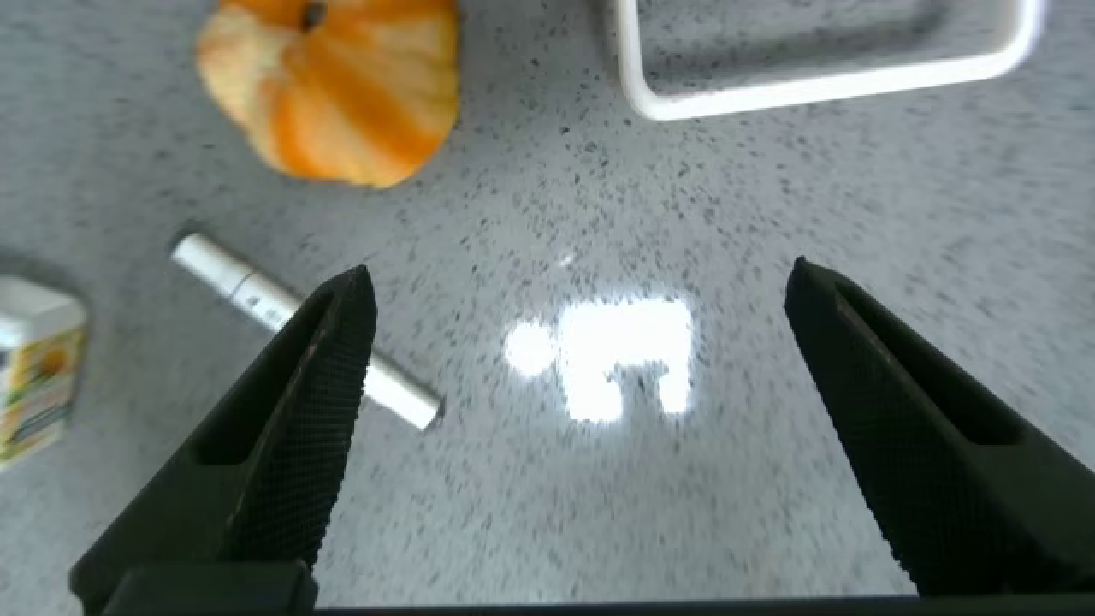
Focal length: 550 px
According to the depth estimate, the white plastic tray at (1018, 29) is 19.8 cm from the camera.
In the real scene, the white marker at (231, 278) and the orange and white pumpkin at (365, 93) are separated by 11.7 cm, point to point.
